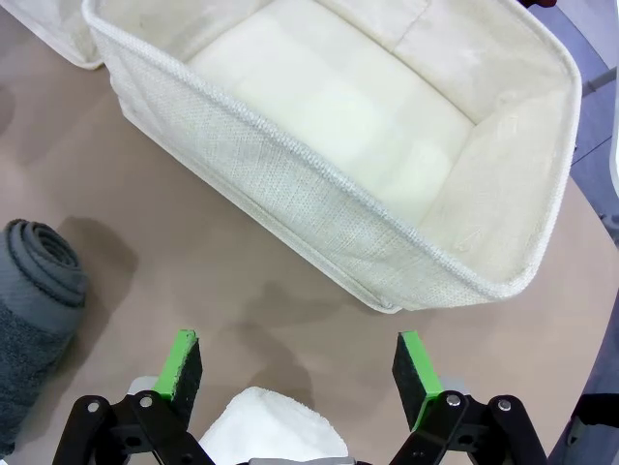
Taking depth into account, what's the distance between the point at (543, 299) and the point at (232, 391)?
0.301 m.

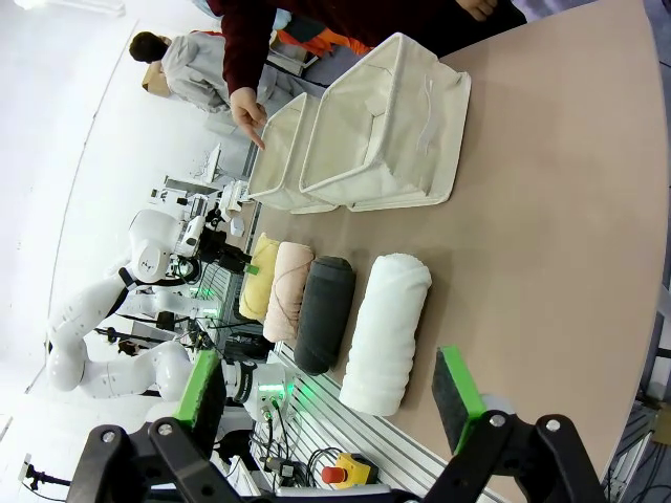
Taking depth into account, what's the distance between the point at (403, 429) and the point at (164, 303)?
2.073 m.

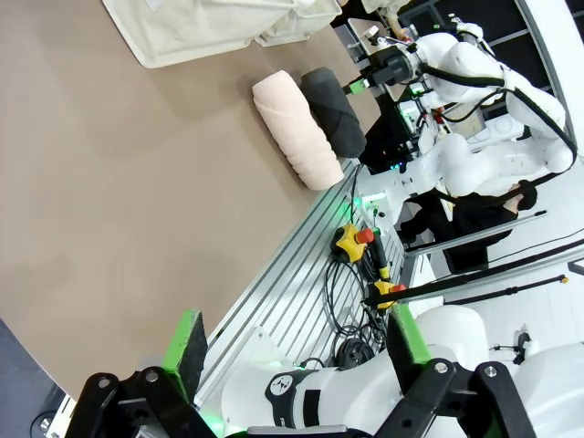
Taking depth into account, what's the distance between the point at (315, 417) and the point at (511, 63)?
4.570 m.

